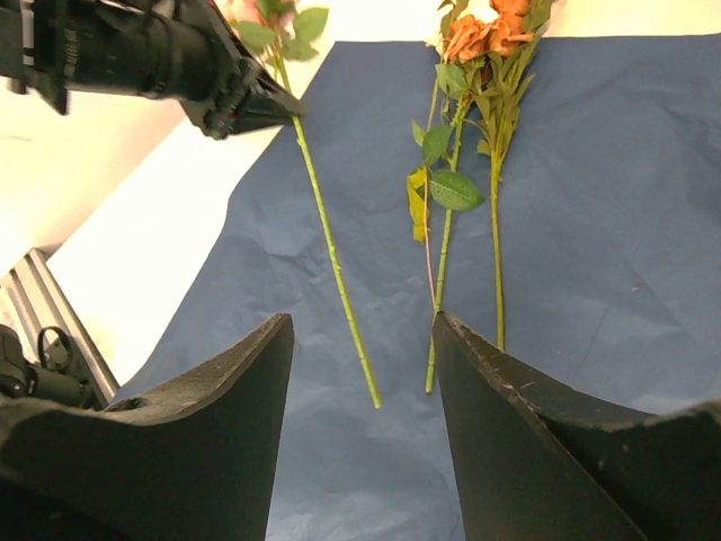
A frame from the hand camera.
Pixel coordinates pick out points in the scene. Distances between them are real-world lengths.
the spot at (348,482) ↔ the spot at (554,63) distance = 45 centimetres.
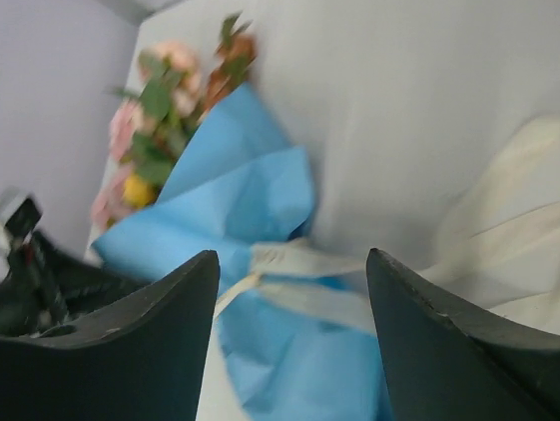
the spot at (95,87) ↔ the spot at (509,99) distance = 68 centimetres.
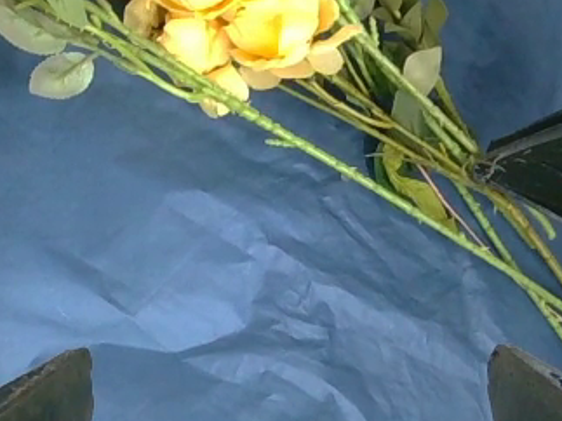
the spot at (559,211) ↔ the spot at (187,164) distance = 20 centimetres.
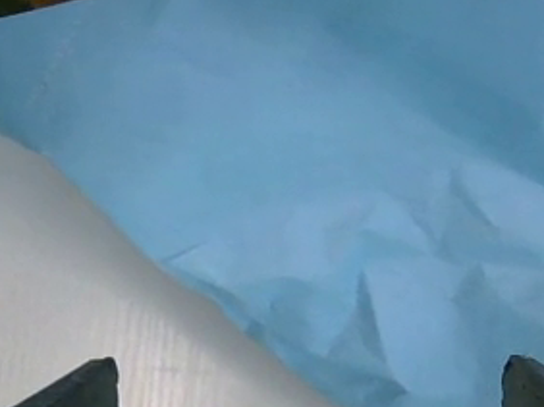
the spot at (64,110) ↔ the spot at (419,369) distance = 16 centimetres.
